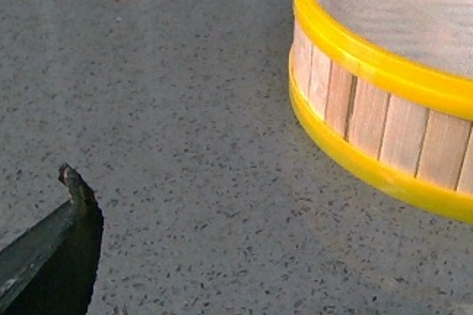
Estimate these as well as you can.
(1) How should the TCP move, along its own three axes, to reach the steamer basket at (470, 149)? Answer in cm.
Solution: right: 6.6 centimetres / down: 7.1 centimetres / forward: 11.5 centimetres
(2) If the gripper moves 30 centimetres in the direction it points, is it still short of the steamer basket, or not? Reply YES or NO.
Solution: NO
